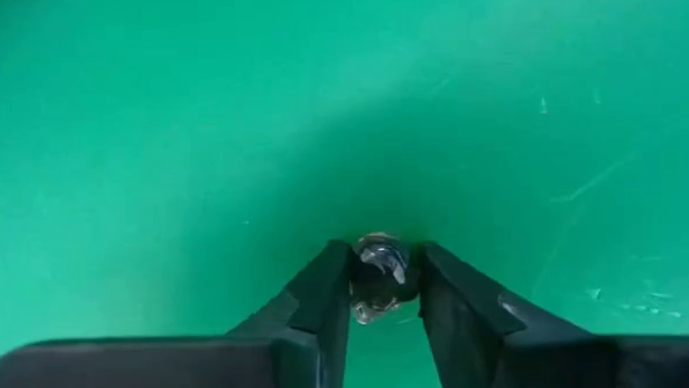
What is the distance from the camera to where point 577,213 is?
94mm

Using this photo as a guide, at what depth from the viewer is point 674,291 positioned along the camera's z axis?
96 millimetres

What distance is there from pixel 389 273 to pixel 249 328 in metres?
0.043

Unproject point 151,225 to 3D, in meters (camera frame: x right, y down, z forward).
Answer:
(-0.049, 0.008, 0.095)

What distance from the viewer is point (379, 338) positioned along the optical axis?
9.7 cm

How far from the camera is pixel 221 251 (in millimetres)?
96

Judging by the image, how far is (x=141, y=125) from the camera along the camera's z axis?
0.307 ft

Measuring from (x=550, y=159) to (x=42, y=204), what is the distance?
129mm

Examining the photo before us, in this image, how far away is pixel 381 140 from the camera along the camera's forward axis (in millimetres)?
93

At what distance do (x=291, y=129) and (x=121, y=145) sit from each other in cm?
4.3

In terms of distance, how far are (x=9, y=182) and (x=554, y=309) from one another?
0.472 ft

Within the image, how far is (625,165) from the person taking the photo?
93 millimetres

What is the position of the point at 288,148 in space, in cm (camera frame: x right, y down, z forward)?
(-1.4, -1.1, 9.3)

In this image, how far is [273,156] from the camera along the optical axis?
0.093 m

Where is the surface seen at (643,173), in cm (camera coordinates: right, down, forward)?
(7.6, -0.5, 9.3)

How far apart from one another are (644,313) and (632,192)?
32 millimetres

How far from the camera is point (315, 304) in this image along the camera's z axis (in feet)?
0.227

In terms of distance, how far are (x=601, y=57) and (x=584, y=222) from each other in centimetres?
4.1
